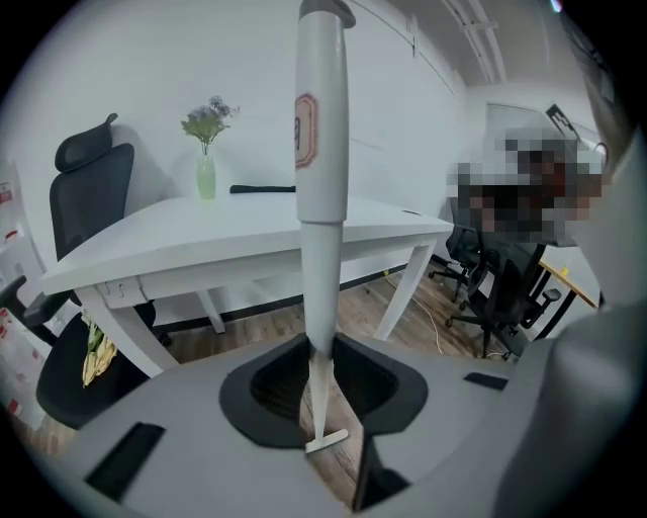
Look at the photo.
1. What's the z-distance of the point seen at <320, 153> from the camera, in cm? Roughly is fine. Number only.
6
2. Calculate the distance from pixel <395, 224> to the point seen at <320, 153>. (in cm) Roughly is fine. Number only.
24
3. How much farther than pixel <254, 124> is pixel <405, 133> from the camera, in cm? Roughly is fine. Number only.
36
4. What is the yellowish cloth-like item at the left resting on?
The seat of a black chair
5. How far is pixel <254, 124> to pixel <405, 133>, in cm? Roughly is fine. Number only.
103
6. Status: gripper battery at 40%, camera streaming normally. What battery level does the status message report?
40%
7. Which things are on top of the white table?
A vase of flowers and a long black object
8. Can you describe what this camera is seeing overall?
A gripper is holding a long white tool upright in front of the camera, in a room with white walls and a wood-look floor. Behind it is a white table with a green vase of flowers and a long black object on it. There are black office chairs on both sides, and part of the right side is blurred out.
